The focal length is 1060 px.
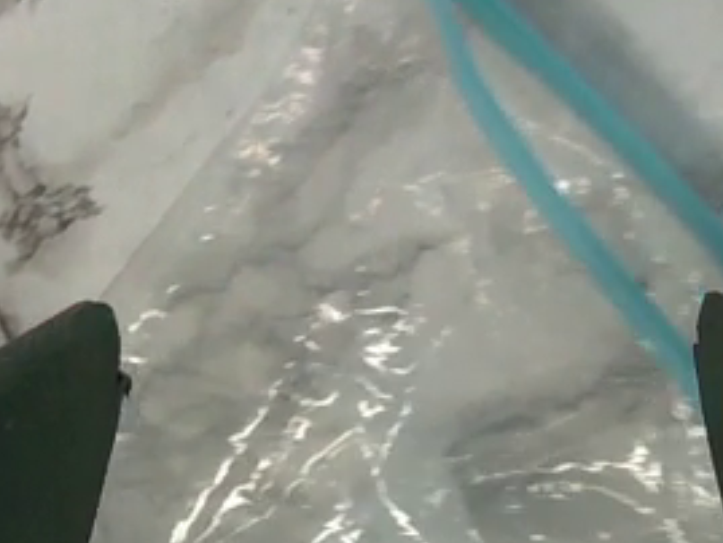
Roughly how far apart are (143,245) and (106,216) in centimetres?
2.3

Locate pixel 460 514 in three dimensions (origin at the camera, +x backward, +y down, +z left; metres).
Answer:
(-0.286, 0.064, -0.027)

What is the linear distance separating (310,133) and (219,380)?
0.308 feet

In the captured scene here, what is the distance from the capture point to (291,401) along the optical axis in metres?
0.33

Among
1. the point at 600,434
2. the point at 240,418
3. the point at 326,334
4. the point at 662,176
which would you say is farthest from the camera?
the point at 240,418

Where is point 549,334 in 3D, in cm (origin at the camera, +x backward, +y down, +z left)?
(-25.6, 1.5, -4.6)

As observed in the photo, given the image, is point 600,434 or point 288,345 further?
point 288,345

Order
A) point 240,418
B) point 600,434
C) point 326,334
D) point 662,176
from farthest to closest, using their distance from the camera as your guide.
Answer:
point 240,418 > point 326,334 > point 600,434 > point 662,176

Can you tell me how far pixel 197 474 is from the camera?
0.37 m

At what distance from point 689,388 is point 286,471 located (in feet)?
0.47

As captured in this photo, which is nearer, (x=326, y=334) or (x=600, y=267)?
(x=600, y=267)

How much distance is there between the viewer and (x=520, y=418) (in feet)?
0.88

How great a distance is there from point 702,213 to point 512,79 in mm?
58

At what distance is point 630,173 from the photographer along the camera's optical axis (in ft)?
0.76

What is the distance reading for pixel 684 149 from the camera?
22.3cm

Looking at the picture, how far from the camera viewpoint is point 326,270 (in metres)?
0.31

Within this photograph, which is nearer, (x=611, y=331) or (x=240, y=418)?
(x=611, y=331)

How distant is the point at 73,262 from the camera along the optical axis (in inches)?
15.65

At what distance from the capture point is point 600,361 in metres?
0.25

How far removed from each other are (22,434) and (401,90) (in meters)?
0.18

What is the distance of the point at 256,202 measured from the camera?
0.32m

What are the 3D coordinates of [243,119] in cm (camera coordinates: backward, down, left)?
(-32.0, -4.6, 3.5)

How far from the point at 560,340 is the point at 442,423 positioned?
0.05 m
